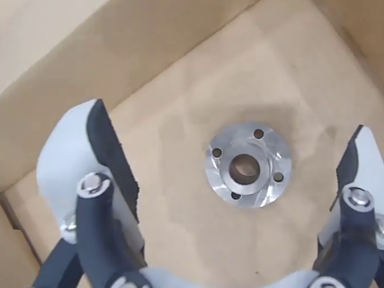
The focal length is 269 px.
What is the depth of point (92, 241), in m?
0.070
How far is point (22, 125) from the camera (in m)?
0.168
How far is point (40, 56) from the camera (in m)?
0.138
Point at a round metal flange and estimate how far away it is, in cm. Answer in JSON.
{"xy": [247, 170], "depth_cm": 16.0}
